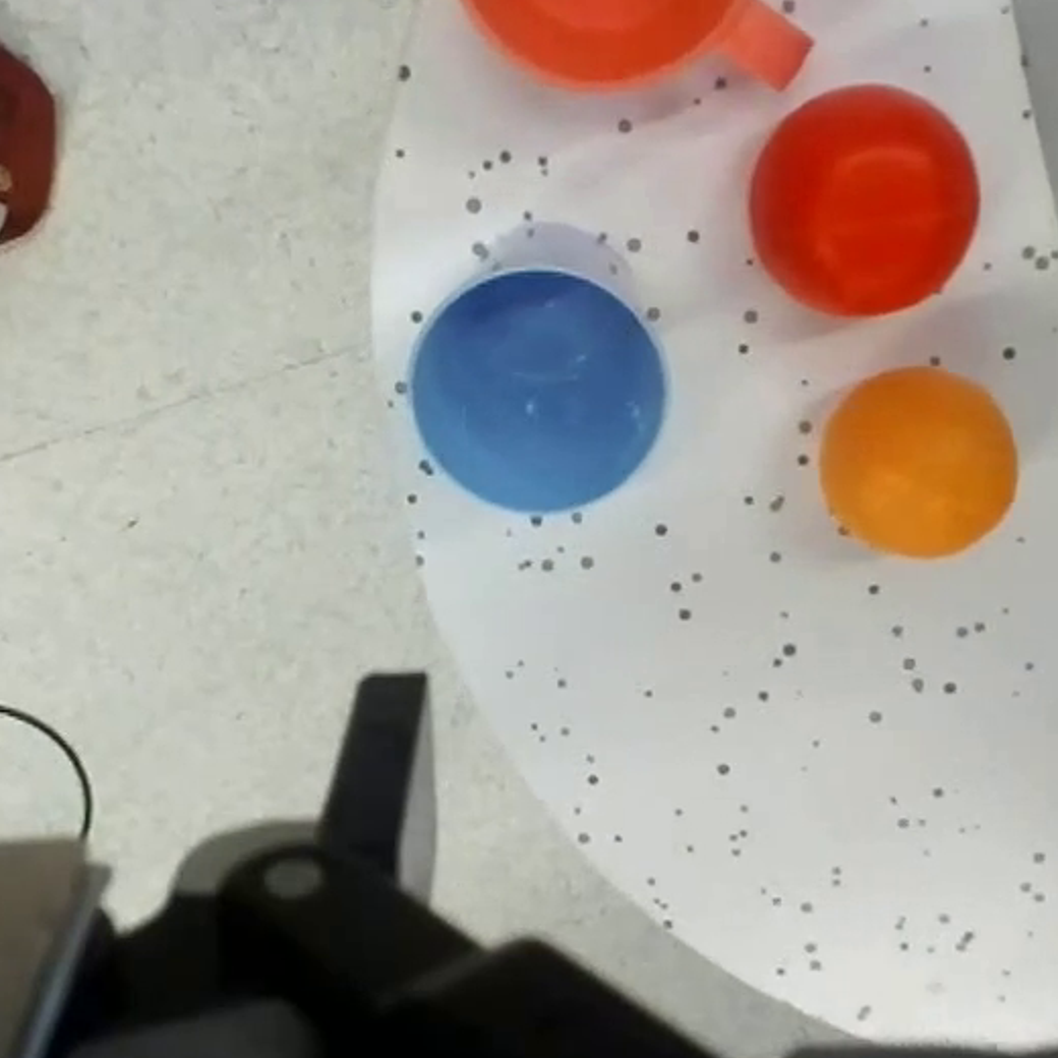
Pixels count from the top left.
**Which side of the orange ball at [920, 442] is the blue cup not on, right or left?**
Right.

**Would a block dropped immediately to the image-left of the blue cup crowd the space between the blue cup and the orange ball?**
No.

